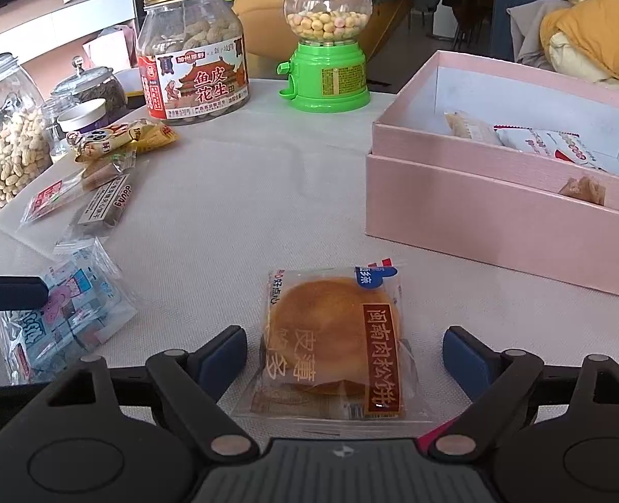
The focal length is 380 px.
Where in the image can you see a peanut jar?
[193, 62]

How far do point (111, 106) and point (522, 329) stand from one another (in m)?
0.665

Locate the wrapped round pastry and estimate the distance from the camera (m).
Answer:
[333, 343], 0.134 m

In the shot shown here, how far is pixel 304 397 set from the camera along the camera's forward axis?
0.124m

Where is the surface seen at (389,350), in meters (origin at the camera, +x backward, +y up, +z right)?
(-0.129, -0.035, 0.028)

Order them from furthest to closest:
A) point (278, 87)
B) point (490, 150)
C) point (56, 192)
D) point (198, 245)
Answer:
point (278, 87) > point (56, 192) > point (198, 245) > point (490, 150)

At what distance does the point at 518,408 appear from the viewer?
0.065m

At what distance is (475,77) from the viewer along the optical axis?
0.287m

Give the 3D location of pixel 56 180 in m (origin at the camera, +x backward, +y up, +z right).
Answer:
(-0.298, 0.065, -0.240)

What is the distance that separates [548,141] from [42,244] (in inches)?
15.49

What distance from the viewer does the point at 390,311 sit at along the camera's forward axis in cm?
14.2

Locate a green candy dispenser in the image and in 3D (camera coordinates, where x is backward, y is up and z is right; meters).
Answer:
(327,41), at (-0.320, 0.198, 0.014)

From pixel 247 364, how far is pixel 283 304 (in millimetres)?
30

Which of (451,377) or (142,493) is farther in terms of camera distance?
(451,377)

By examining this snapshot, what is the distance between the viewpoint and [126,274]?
20.0 centimetres

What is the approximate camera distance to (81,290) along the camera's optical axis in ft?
0.569

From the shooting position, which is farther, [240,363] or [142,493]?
[240,363]

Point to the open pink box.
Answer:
[517,209]

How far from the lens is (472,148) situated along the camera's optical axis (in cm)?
15.4

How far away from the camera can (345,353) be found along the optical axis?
130 millimetres

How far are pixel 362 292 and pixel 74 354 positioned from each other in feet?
0.457
